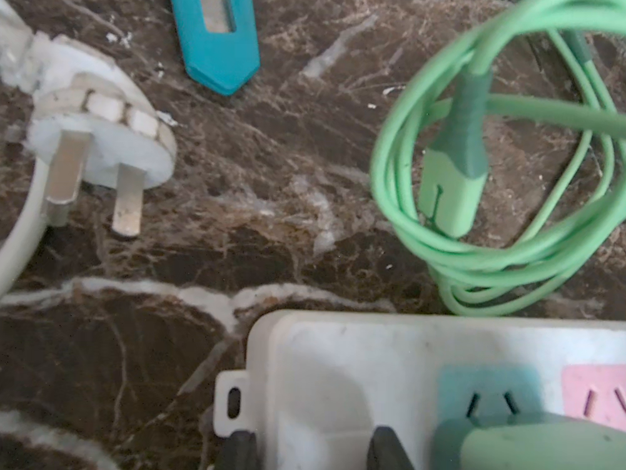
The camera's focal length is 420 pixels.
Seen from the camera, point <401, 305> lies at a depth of 144 millimetres.
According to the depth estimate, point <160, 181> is 116 millimetres from the camera.
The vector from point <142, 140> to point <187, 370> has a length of 59 millimetres.
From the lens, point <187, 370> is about 117 millimetres away.
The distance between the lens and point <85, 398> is 108 millimetres.
